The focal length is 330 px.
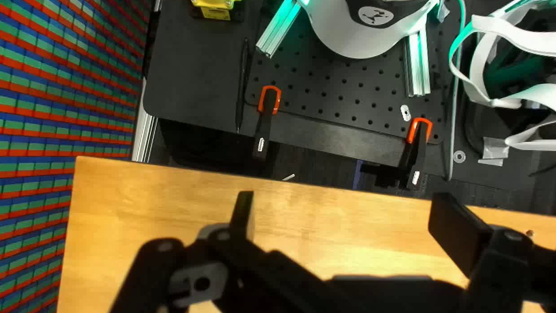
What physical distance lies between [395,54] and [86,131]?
597 mm

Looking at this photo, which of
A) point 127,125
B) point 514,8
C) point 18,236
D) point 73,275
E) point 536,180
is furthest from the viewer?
point 536,180

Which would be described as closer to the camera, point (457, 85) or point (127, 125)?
point (457, 85)

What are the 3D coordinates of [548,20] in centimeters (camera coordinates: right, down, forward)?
(32.8, -16.5, 39.7)

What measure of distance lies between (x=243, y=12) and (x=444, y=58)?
306 millimetres

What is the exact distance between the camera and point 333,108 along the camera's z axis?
1.603 ft

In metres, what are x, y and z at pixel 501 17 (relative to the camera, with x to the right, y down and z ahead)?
(0.304, -0.190, 0.446)

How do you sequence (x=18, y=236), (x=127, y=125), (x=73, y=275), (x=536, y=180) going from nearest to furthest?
1. (x=73, y=275)
2. (x=18, y=236)
3. (x=127, y=125)
4. (x=536, y=180)

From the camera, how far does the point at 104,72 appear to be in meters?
0.691

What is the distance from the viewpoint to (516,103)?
1.357ft

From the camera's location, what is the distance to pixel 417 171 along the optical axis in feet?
1.517

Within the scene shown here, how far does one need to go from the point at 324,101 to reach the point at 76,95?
1.515 feet

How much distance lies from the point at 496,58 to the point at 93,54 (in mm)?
695

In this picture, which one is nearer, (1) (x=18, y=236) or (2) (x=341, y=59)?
(2) (x=341, y=59)

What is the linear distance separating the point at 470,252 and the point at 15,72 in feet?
1.933

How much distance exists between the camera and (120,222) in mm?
394

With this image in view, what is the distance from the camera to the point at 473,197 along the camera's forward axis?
4.345 ft

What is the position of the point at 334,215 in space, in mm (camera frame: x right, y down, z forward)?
(68, 71, 398)

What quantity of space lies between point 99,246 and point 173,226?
0.091 m

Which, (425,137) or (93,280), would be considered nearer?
(93,280)

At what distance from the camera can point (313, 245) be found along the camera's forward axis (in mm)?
397

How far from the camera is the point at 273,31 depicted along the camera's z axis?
0.475 meters

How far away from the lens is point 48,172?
575 mm
